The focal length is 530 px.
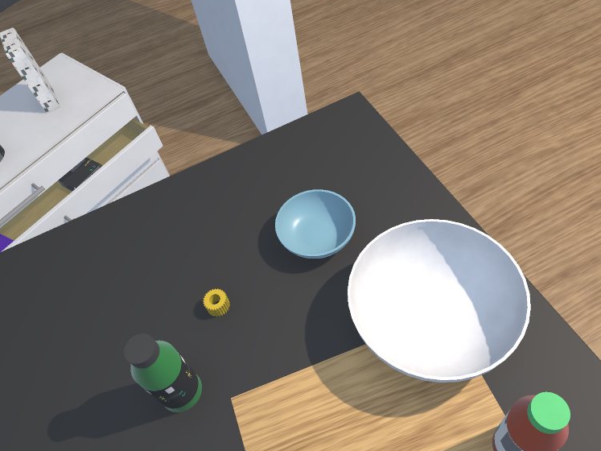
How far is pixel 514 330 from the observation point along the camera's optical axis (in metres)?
0.561

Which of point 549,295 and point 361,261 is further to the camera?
point 549,295

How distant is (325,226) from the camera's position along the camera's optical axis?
0.710 meters

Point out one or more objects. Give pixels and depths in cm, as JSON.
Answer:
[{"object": "bowl", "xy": [438, 300], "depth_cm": 62.9}, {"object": "gear", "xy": [213, 299], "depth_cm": 66.4}, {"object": "bottle", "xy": [162, 372], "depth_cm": 52.2}]

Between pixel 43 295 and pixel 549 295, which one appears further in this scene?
pixel 549 295

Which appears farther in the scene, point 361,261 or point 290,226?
point 290,226

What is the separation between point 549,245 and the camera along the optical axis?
142.2 centimetres

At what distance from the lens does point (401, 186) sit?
73.7 cm

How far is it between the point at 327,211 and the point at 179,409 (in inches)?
12.09

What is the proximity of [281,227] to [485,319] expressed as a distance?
0.899 ft

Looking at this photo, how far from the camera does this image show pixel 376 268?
25.01 inches

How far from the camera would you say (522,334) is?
0.534 meters

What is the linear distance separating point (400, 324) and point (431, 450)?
0.139 m

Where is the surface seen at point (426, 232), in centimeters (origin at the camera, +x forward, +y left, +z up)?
(63.7, -15.1, -0.8)

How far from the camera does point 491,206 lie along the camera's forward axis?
151.5 centimetres

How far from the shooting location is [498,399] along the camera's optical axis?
56.3cm

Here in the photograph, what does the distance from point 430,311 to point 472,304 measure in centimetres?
5.0

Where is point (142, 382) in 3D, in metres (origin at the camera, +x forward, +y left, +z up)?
(0.524, 0.155, -0.154)
